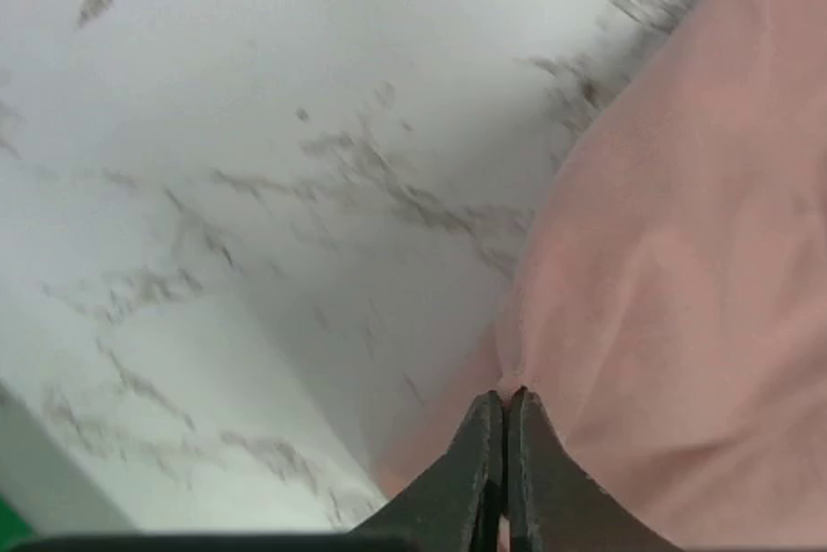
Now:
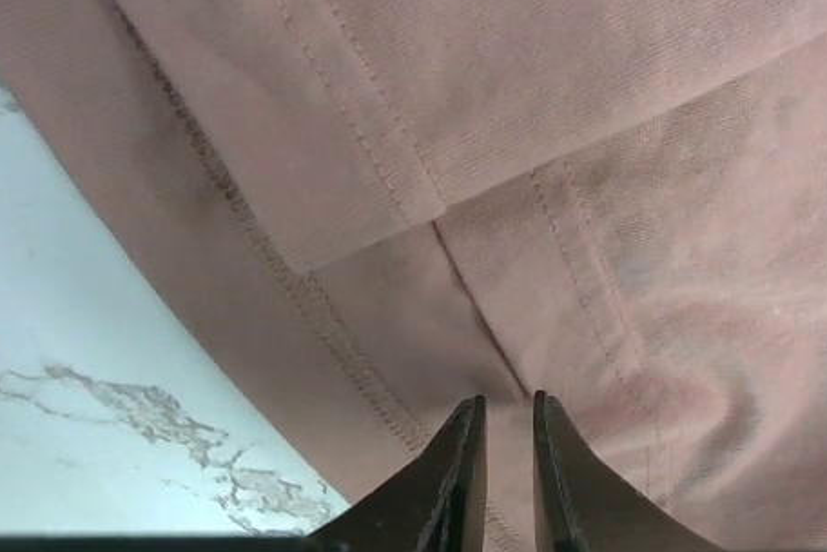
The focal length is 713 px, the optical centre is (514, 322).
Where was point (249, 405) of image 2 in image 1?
[335, 446]
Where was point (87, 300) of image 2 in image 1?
[238, 390]
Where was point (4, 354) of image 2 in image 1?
[199, 431]
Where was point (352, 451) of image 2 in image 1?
[405, 470]
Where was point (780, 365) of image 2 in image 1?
[679, 355]
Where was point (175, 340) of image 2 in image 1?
[287, 408]
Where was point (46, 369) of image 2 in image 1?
[221, 437]
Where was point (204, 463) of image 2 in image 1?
[315, 492]
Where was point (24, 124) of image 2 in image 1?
[201, 299]
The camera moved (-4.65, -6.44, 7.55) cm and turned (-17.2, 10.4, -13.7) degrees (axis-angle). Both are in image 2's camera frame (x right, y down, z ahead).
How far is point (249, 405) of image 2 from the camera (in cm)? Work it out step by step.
In image 1: (335, 446)
Lens distortion: small
Without the rotation = (335, 446) rotated by (17.2, -10.4, 13.7) degrees = (189, 167)
Parallax in y = 167 − 405 = -238 px
Pixels from centre = 167 − 322 = -155 px
Depth = (focal length × move down − pixels from centre × move ahead) / parallax = (713 × (-6.44) − (-155) × 7.55) / (-238) = (-4591.72 − (-1170.25)) / (-238) = -3421.47 / (-238) = 14.4 cm
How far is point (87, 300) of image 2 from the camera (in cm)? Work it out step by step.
In image 1: (238, 390)
Lens distortion: small
Without the rotation = (238, 390) rotated by (17.2, -10.4, 13.7) degrees = (82, 77)
Parallax in y = 77 − 300 = -223 px
Pixels from centre = 77 − 322 = -245 px
Depth = (focal length × move down − pixels from centre × move ahead) / parallax = (713 × (-6.44) − (-245) × 7.55) / (-223) = (-4591.72 − (-1849.75)) / (-223) = -2741.97 / (-223) = 12.3 cm
